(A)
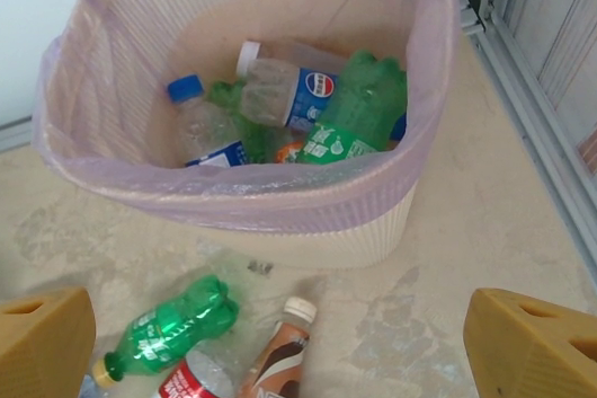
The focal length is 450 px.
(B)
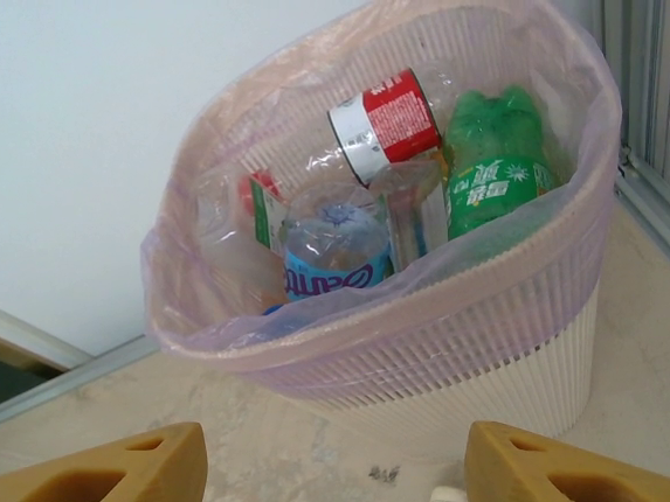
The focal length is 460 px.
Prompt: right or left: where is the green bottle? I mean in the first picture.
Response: Left.

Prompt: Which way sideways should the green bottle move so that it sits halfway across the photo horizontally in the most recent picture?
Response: Left.

